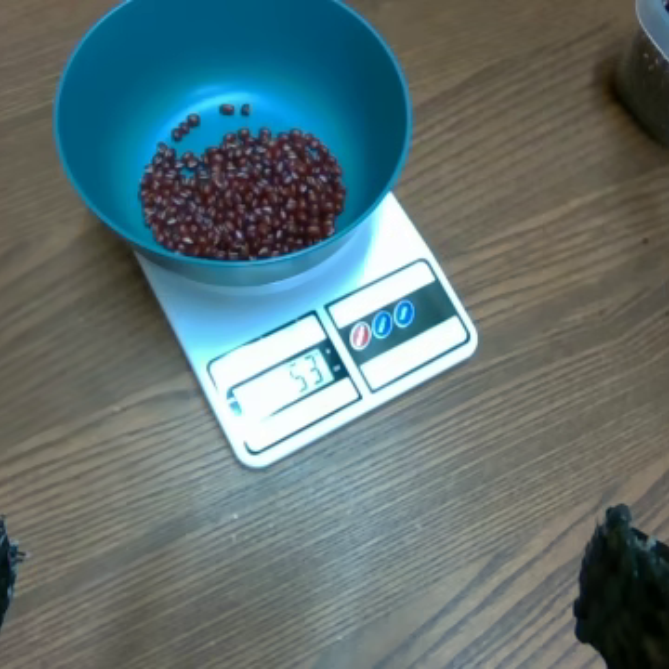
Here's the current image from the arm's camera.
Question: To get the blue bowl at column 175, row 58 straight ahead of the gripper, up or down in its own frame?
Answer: up

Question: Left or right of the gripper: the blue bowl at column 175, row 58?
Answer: left

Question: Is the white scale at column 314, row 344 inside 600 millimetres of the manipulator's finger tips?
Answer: yes

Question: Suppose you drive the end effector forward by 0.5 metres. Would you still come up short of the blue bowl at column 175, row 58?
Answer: no

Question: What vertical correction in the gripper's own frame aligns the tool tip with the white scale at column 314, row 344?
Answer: down 79 millimetres

